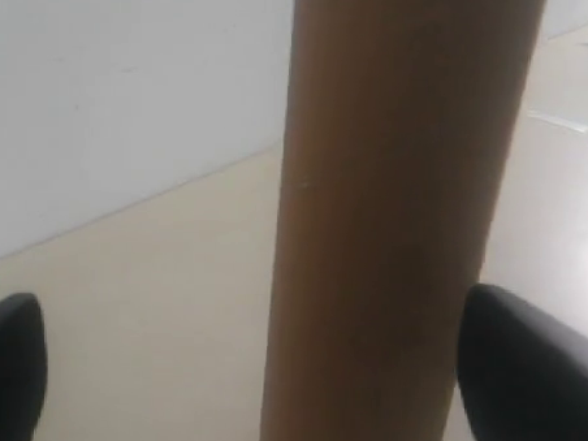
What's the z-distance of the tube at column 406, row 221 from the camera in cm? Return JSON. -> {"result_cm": 12.7}
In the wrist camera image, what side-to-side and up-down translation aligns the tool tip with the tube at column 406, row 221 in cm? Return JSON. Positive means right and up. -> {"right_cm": 2.9, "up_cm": 2.2}
